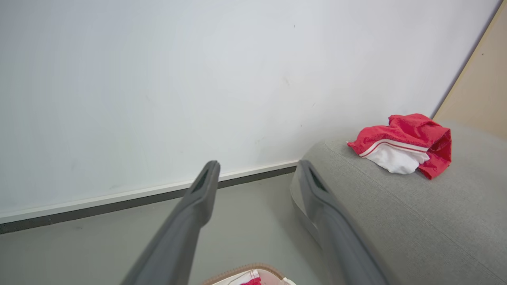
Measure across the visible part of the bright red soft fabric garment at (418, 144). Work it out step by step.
Actual size ≈ 20.2 cm
Edges: (366, 127), (451, 155)
Apparent size = √((451 − 366)² + (155 − 127)²) = 89 px
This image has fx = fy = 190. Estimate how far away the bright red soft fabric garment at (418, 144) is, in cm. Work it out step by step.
Distance from the camera = focal length × actual size ÷ apparent size = 190 × 20.2 ÷ 89 = 43.1 cm
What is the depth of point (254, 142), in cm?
74.5
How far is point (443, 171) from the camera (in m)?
0.443
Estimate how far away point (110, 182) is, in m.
0.567
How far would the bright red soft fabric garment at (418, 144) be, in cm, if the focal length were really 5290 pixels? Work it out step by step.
Distance from the camera = focal length × actual size ÷ apparent size = 5290 × 20.2 ÷ 89 = 1200.7 cm
